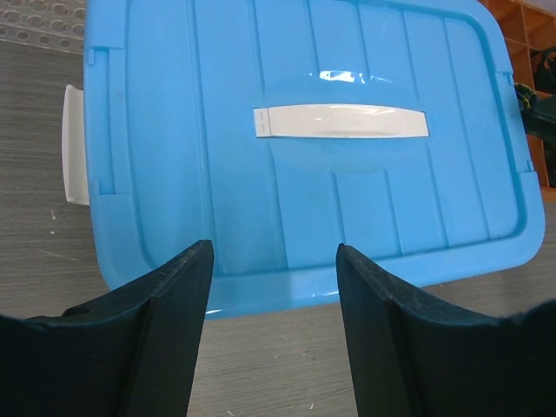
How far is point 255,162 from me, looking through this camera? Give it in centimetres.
22.0 centimetres.

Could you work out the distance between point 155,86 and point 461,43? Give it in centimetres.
26.0 centimetres.

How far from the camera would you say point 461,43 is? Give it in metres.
0.294 metres.

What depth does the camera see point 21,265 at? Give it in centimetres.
31.6 centimetres.

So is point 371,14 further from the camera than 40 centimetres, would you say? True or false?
False.

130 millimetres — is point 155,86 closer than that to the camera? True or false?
False.

